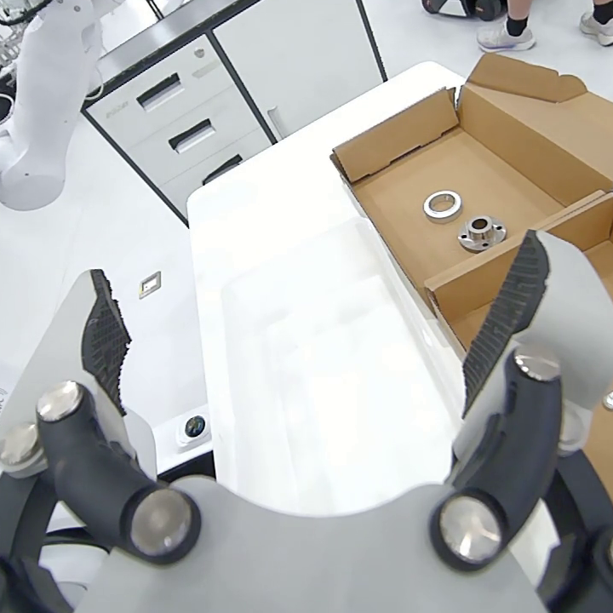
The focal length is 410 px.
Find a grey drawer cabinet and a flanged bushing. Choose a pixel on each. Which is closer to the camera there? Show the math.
Grey drawer cabinet: pixel (239, 65), depth ≈ 102.5 cm
Flanged bushing: pixel (478, 232), depth ≈ 48.9 cm
Compare the depths: 48.9 < 102.5
Closer: flanged bushing
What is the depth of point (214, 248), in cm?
73.2
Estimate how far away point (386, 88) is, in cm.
83.0
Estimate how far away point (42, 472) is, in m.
0.073
